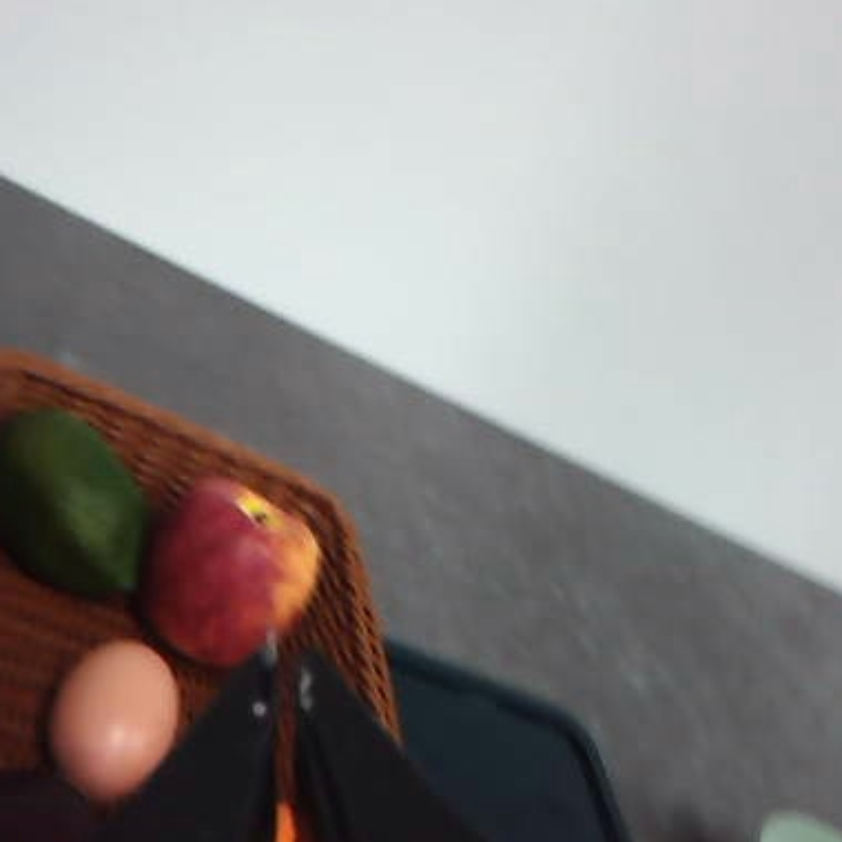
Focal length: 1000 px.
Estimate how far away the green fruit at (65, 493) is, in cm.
40.6
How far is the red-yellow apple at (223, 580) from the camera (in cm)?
40.0
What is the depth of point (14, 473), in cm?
39.9
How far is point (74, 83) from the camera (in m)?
0.679
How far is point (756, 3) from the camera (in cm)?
68.0
